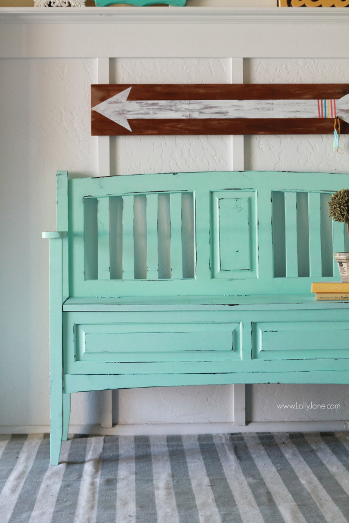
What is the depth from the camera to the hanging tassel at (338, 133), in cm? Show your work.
Edges: (336, 116), (340, 153)
Real size across the view ≈ 17.3 cm
Size in the image = √((340 - 336)² + (153 - 116)²) = 37 px
Focal length ≈ 410 px
Depth = focal length × real size / size in the image = 410 × 17.3 / 37 = 191.7 cm
